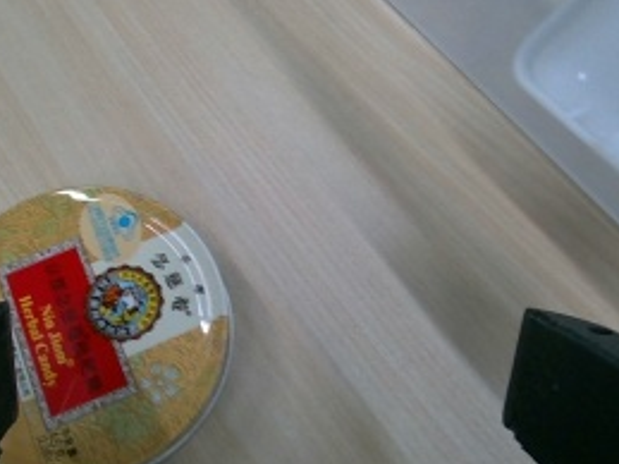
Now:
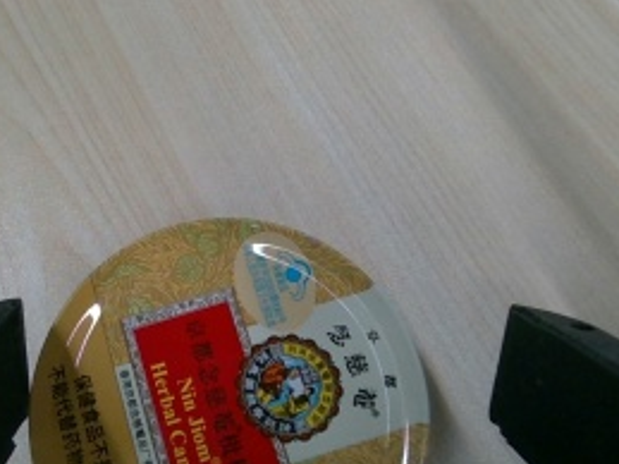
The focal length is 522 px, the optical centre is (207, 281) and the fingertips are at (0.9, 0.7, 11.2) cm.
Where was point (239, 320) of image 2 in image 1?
[85, 259]
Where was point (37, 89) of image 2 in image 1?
out of view
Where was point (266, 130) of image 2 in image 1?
[124, 130]
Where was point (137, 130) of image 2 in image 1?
[21, 140]
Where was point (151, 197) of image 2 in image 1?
[33, 188]
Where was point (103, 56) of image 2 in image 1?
out of view
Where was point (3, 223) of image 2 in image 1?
out of view
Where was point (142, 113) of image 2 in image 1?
[24, 127]
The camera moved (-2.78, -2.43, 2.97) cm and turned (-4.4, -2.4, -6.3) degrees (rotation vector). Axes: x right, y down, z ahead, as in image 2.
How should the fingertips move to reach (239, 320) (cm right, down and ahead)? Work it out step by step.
In image 1: (85, 259)
Lens distortion: small
With the camera's turn undone = (85, 259) rotated by (4.4, 2.4, 6.3) degrees = (112, 207)
Shift in x = 112 - 239 = -127 px
Pixels from centre = 112 - 207 = -95 px
Depth = (focal length * move right - pixels from centre * move ahead) / shift = (522 * (-2.78) - (-95) * 2.97) / (-127) = (-1451.16 - (-282.15)) / (-127) = -1169.01 / (-127) = 9.2 cm
Right of the camera = (x - centre x) * depth / focal length = (239 - 207) * 9.2 / 522 = 0.6 cm
Down from the camera = (y - centre y) * depth / focal length = (320 - 281) * 9.2 / 522 = 0.7 cm
Offset = (right, down, depth) - fingertips = (0.6, 0.7, 9.2) - (0.9, 0.7, 11.2) = (-0.3, 0.0, -2.0) cm
Between the fingers? yes
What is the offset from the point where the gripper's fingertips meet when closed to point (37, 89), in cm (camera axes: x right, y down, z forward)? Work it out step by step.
In image 1: out of view, so can't triangulate
Depth ~ 13.6 cm
Right of the camera = (x - centre x) * depth / focal length = (37 - 207) * 13.6 / 522 = -4.4 cm
Down from the camera = (y - centre y) * depth / focal length = (89 - 281) * 13.6 / 522 = -5.0 cm
Offset = (right, down, depth) - fingertips = (-4.4, -5.0, 13.6) - (0.9, 0.7, 11.2) = (-5.3, -5.7, 2.4) cm
Between the fingers? no
